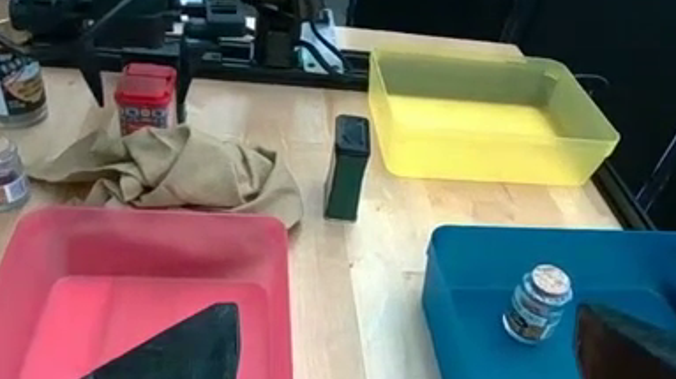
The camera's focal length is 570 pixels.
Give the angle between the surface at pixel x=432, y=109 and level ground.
4 deg
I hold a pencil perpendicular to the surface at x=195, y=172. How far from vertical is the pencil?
63 deg
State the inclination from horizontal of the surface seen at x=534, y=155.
88 deg
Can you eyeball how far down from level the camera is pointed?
38 deg
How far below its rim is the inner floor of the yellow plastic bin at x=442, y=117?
6 centimeters
